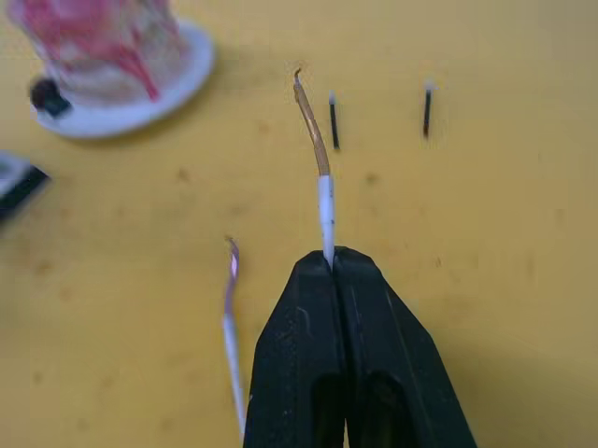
**Question:** the matches near (334,121) or the point at (354,302) nearer to camera
A) the matches near (334,121) B) the point at (354,302)
**Answer:** B

**Question:** So how far away from us is the point at (181,123) in this picture?
A) 0.160 metres B) 0.338 metres C) 0.232 metres
**Answer:** C

**Question:** Estimate the real-world distance between the matches near (334,121) and the point at (181,123).
A) 0.206 metres B) 0.298 metres C) 0.142 metres D) 0.098 metres
**Answer:** D

**Question:** Give me the depth of the point at (158,222).
A) 0.192 metres B) 0.289 metres
**Answer:** A

**Question:** Need depth of the point at (118,44) from the camera.
A) 0.191 metres B) 0.091 metres C) 0.044 metres D) 0.021 metres
**Answer:** A

**Question:** Estimate the distance between the camera and the point at (39,257).
A) 0.116 metres B) 0.189 metres
**Answer:** B

